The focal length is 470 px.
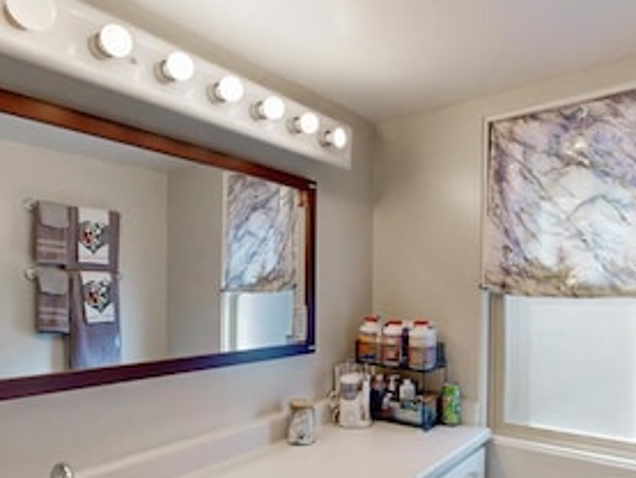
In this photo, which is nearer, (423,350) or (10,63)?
(10,63)

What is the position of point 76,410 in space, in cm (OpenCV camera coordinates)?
(-59, 44, 119)

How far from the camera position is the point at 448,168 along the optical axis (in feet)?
6.51

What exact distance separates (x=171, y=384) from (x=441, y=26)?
132cm

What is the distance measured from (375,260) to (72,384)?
1353mm

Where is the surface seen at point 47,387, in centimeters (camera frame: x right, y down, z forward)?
(-63, 36, 113)

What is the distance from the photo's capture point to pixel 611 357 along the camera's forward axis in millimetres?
1570

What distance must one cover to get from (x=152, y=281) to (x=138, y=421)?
0.39 metres

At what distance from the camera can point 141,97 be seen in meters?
1.31

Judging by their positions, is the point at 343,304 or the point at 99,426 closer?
the point at 99,426

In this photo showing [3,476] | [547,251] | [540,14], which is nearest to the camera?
[3,476]

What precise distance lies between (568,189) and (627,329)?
54 centimetres

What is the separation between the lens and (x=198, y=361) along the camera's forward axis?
1.46 metres

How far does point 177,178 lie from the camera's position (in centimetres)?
149

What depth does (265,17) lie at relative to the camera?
1473 millimetres

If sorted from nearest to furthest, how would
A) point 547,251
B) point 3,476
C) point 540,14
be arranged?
point 3,476
point 540,14
point 547,251

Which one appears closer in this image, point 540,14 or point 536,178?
point 540,14

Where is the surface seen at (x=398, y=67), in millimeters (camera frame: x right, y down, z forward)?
(299, -572, 1729)

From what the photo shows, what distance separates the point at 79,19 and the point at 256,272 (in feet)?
2.75

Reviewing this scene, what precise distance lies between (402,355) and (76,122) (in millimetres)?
1360

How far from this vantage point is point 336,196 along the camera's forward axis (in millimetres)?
2028

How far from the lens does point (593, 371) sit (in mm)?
1605

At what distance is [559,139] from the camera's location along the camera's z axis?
5.61 ft
